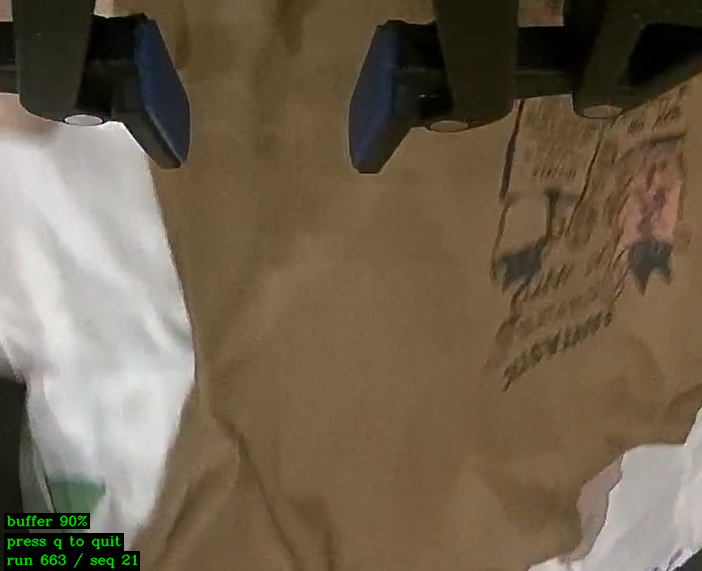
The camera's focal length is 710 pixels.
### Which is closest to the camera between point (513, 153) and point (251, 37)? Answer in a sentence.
I'd say point (251, 37).

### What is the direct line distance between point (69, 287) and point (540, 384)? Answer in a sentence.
It's about 29.8 cm.

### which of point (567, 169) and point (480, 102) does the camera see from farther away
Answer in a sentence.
I'd go with point (567, 169).

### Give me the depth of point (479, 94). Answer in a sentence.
I'd say 9.0 cm.

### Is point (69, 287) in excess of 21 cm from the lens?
yes

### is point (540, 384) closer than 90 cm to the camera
yes

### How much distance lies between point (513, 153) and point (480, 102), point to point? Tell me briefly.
Close to 27.9 cm.

